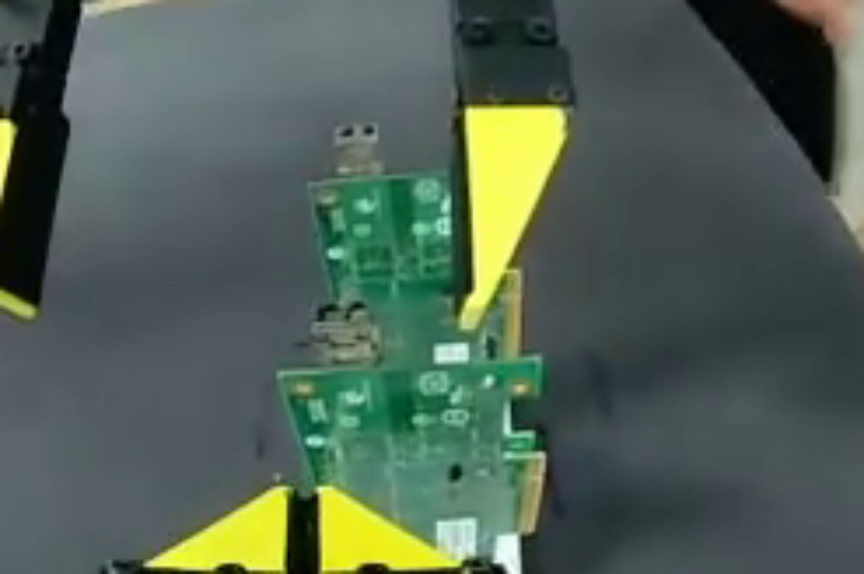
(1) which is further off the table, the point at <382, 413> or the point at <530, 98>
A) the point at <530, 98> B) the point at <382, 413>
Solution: A
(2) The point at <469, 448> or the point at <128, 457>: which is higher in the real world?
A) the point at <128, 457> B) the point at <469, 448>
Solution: B
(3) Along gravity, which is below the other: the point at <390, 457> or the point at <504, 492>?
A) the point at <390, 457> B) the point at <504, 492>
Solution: B
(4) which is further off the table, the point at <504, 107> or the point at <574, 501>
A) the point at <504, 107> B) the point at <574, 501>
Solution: A
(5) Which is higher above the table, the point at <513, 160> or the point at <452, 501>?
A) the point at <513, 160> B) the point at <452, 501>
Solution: A
